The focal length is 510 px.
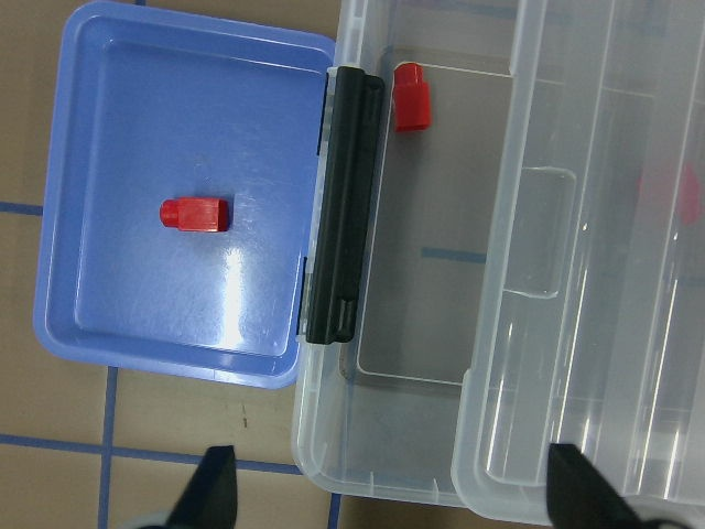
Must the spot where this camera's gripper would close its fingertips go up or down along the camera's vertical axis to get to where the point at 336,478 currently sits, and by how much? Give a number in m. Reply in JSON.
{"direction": "down", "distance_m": 0.086}

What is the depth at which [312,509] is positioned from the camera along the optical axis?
0.525 meters

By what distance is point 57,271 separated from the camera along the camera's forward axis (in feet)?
1.584

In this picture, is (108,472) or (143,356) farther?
(108,472)

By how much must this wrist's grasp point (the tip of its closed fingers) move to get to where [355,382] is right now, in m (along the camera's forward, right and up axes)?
(0.353, -0.014, -0.061)

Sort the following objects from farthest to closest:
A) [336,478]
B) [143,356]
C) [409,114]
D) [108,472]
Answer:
1. [108,472]
2. [143,356]
3. [409,114]
4. [336,478]

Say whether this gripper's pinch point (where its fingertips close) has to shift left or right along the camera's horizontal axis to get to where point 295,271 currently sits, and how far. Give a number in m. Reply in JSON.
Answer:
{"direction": "left", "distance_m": 0.073}

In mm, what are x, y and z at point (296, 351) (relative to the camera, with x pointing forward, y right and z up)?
(502, -59, -86)

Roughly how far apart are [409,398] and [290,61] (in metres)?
0.348

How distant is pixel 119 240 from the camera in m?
0.499

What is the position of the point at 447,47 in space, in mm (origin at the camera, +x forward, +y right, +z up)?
(486, 86, 206)

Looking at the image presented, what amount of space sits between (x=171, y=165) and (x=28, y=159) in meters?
0.140

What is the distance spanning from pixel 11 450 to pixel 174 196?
1.022 feet

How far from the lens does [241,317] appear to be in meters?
0.507

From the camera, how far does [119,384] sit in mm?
512

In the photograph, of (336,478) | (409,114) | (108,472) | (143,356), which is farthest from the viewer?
(108,472)

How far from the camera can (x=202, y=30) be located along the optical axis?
1.507ft

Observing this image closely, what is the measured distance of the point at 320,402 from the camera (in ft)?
1.120

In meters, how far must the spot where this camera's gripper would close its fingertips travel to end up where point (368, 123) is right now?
0.225

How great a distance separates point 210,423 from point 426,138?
0.357 m

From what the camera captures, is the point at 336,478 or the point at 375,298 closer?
the point at 336,478

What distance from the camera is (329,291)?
0.330 meters

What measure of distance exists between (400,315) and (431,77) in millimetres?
232

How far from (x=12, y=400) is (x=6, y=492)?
9.9cm

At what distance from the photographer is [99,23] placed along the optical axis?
46.5cm

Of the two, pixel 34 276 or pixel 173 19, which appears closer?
pixel 173 19

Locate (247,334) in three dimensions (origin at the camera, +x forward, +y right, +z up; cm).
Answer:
(50.9, -11.0, -7.0)
